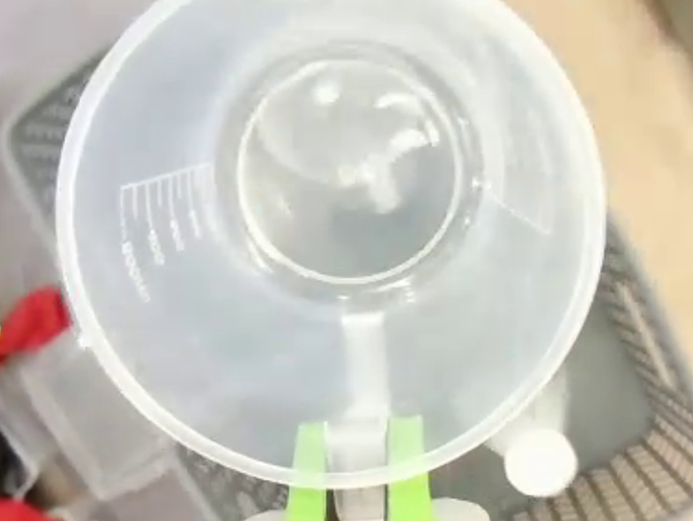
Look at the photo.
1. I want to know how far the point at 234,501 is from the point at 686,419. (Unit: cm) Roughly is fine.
31 cm
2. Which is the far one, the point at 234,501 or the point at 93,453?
the point at 93,453
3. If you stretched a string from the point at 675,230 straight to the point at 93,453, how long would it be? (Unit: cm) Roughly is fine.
140 cm
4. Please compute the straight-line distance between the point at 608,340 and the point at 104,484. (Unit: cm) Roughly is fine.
135 cm
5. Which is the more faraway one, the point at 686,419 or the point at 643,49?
the point at 643,49
